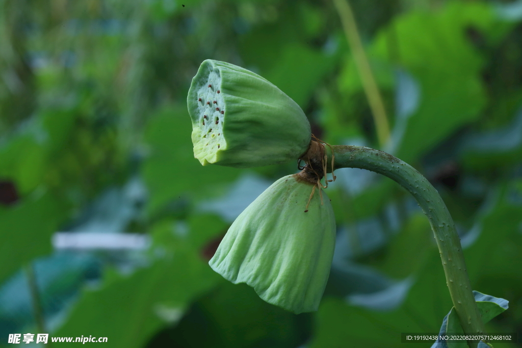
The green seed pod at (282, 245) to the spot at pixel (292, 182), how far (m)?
My estimate is 0.05 m.

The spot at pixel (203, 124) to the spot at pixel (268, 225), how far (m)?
My estimate is 0.08 m.

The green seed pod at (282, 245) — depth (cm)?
It's 47 cm away.

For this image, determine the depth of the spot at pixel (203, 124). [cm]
Its depth is about 46 cm.

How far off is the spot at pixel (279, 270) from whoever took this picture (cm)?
The depth is 47 cm.

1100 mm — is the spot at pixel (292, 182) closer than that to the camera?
yes

